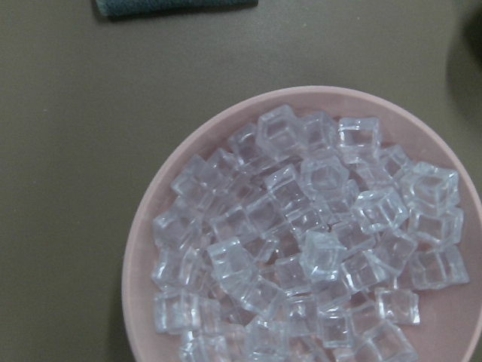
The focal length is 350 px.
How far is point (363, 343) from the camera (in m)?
0.225
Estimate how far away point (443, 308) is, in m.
0.216
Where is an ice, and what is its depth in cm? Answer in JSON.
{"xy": [379, 209], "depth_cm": 21.2}
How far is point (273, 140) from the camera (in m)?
0.199
